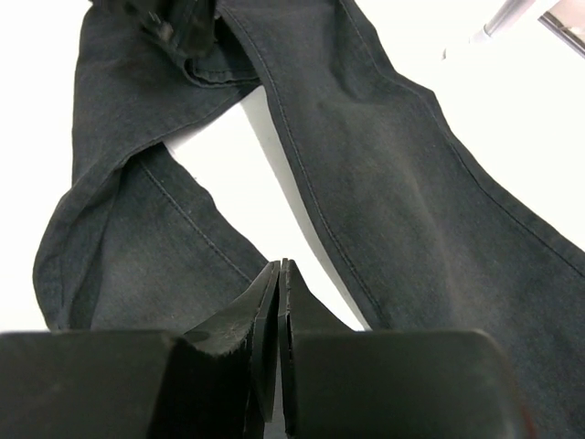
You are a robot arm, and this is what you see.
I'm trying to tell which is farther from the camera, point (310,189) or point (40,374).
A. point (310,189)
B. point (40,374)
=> A. point (310,189)
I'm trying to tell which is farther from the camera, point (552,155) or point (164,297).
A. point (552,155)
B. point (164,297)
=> A. point (552,155)
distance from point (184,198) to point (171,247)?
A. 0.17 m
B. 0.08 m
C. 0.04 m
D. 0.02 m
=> C. 0.04 m
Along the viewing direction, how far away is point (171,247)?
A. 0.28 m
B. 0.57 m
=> A. 0.28 m
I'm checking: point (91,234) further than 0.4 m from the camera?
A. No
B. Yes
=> A. No
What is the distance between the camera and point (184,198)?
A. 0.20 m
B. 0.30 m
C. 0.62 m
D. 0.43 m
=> B. 0.30 m
